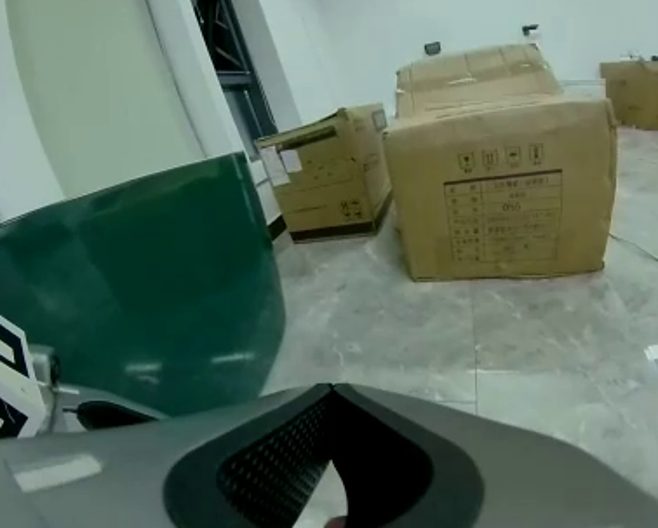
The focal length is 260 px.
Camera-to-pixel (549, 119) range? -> 40.2 cm
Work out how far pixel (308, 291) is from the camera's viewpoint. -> 91.9 cm
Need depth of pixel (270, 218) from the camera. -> 148.9 cm
